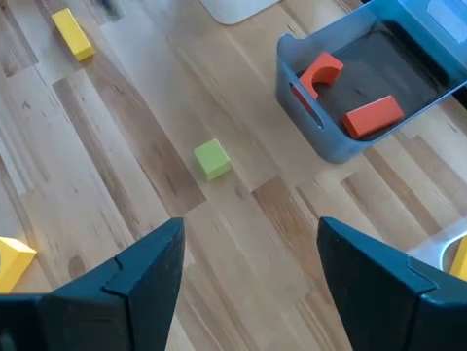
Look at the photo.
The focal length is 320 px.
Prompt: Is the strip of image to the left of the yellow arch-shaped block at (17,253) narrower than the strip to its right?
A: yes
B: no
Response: A

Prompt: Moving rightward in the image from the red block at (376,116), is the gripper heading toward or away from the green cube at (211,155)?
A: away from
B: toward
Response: A

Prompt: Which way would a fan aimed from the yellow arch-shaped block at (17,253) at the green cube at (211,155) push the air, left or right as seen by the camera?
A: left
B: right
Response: B

